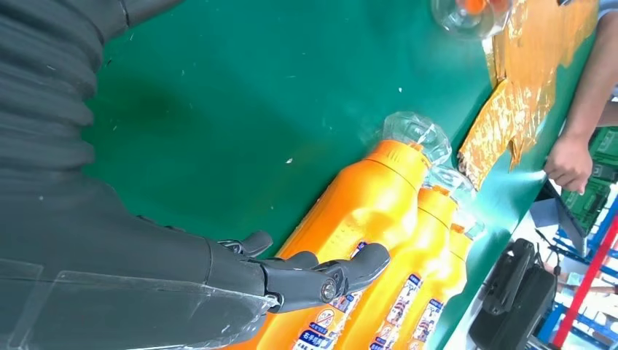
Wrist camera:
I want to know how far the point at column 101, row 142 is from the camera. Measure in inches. The point at column 101, row 142 sits about 6 in away.
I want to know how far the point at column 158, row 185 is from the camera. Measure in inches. The point at column 158, row 185 sits about 7 in away.
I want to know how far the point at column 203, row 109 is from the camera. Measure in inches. The point at column 203, row 109 sits about 7 in away.
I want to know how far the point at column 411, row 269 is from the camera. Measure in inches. The point at column 411, row 269 sits about 12 in away.
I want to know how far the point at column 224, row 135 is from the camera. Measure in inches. The point at column 224, row 135 sits about 8 in away.
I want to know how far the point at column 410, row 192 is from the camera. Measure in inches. The point at column 410, row 192 sits about 9 in away.
